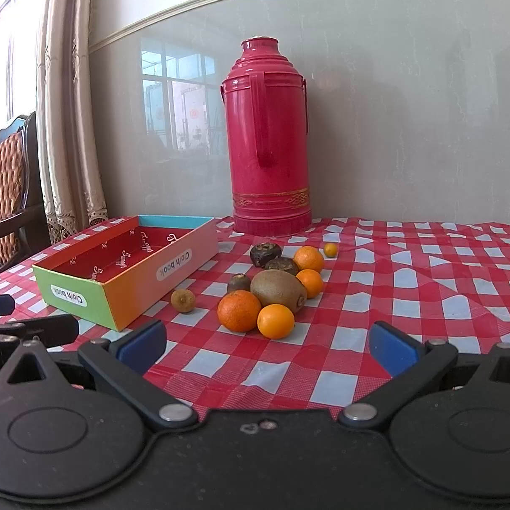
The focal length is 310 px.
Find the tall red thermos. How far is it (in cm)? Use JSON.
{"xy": [269, 132], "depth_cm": 48.0}
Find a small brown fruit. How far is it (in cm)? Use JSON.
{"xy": [183, 300], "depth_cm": 32.3}
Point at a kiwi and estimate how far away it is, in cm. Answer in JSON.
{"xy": [277, 288], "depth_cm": 29.7}
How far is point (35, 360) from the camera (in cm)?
6.8
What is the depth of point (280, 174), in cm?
51.6
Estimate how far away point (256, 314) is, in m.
0.29
